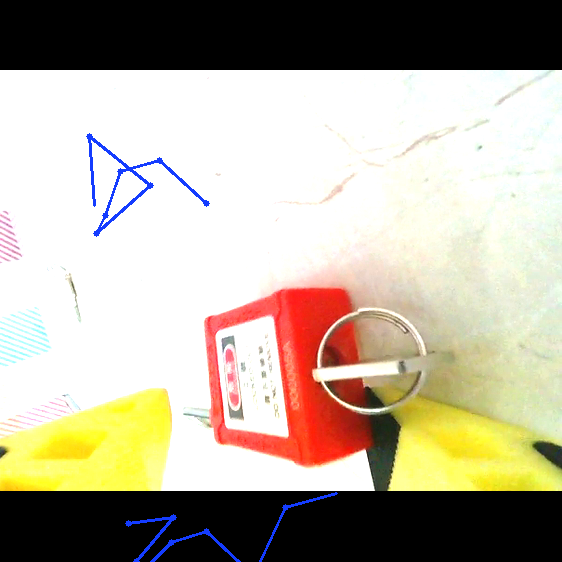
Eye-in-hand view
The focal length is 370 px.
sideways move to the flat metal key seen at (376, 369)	right: 2 cm
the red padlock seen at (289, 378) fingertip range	2 cm
